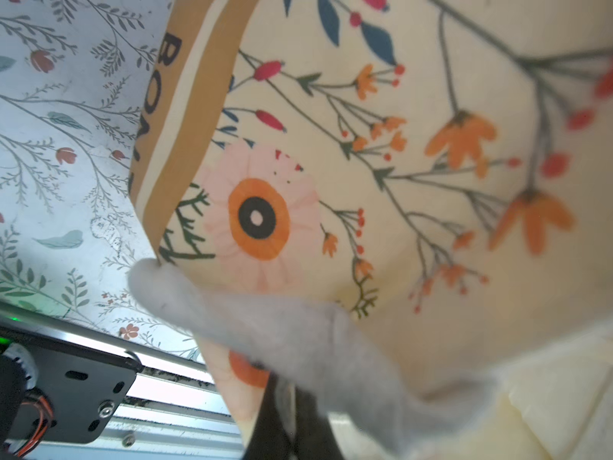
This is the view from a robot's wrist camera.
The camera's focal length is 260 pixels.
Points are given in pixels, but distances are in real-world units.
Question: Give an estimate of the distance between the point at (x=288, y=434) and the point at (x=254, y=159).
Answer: Somewhere around 8.6 centimetres.

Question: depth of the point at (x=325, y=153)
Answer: It's 9.7 centimetres away.

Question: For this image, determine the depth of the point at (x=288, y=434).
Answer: Somewhere near 6.5 centimetres.

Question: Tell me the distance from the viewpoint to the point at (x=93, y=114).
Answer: Its depth is about 17.9 centimetres.

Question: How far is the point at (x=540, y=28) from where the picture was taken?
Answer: 6.6 centimetres from the camera.

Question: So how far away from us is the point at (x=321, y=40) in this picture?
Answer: It's roughly 8.9 centimetres from the lens.

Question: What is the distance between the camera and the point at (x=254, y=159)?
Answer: I'd estimate 10.3 centimetres.

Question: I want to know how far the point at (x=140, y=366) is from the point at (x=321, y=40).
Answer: 28.3 centimetres

